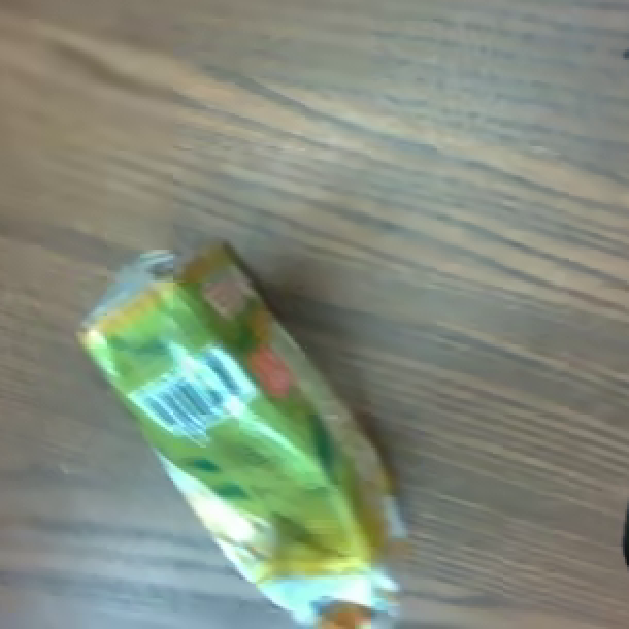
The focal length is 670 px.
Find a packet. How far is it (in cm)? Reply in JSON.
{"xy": [244, 427], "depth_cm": 19.4}
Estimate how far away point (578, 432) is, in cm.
24.4
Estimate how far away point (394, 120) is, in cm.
24.5
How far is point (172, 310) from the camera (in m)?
0.189
